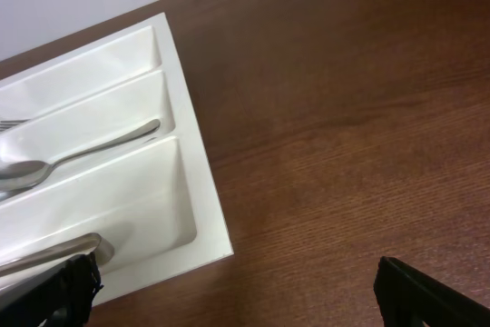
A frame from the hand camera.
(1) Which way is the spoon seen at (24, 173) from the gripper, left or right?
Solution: left
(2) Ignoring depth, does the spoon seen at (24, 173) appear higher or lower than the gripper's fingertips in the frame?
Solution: higher
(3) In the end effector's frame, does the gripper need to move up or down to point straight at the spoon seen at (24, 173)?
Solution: down
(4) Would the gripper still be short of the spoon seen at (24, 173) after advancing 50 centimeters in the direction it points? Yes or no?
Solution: no
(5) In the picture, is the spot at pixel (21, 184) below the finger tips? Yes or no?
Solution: no
